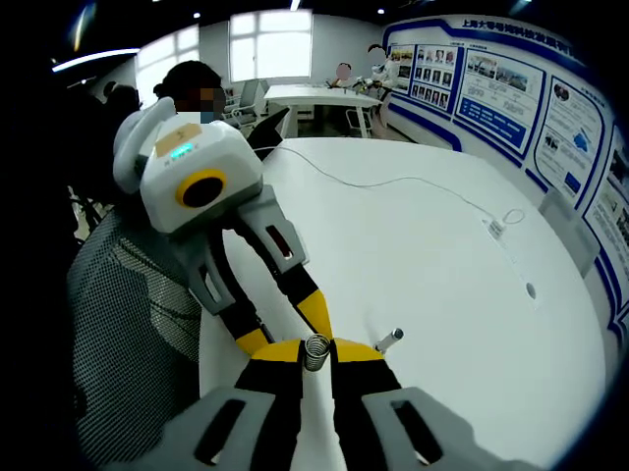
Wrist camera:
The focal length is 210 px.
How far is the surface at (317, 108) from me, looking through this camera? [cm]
The depth of the surface at (317, 108) is 282.4 cm.
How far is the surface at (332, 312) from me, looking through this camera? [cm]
The depth of the surface at (332, 312) is 24.4 cm.
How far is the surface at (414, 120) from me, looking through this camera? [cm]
The depth of the surface at (414, 120) is 283.8 cm.
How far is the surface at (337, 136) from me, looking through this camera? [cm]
The depth of the surface at (337, 136) is 230.0 cm.
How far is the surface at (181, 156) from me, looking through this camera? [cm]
The depth of the surface at (181, 156) is 7.3 cm.
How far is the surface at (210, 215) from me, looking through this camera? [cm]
The depth of the surface at (210, 215) is 12.1 cm.
